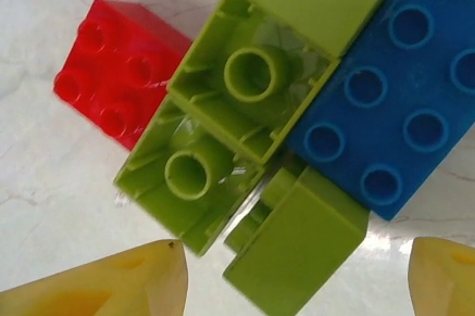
**Suppose something hits the long blue studded brick at [441, 61] on the side next to the small lime-green plastic brick at [297, 242]. Does the long blue studded brick at [441, 61] move right or left in the image?**
Right

**Turning the picture a quarter turn counterclockwise, is the long blue studded brick at [441, 61] then above or below the small lime-green plastic brick at [297, 242]?**
Above

